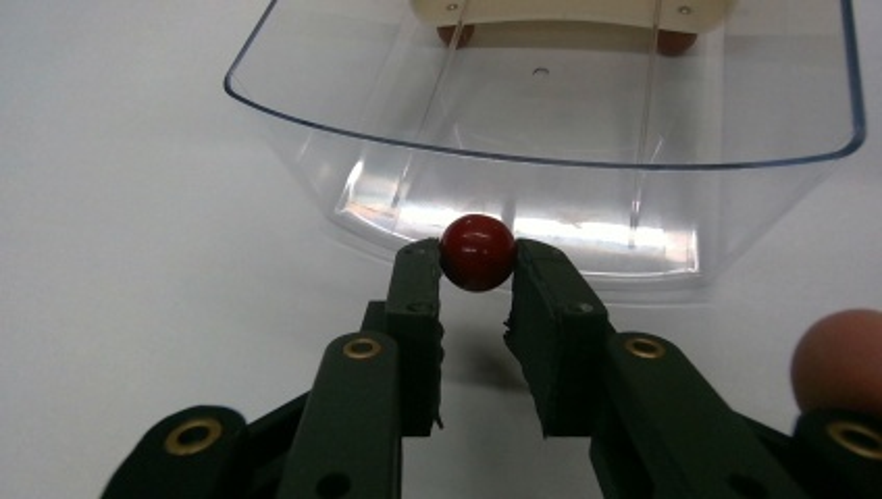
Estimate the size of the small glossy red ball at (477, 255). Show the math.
True span: about 1.7 cm
Endpoints: (477, 215), (477, 292)
Span in the image = 292 - 215 = 77 px
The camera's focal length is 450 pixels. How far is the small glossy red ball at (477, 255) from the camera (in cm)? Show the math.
Depth = focal length * true span / span in the image = 450 * 1.7 / 77 = 9.9 cm
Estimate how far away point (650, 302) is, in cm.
12.4
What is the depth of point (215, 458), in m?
0.05
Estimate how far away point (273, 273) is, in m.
0.15
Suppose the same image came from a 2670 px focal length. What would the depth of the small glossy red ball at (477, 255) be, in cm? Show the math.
Depth = focal length * true span / span in the image = 2670 * 1.7 / 77 = 58.9 cm
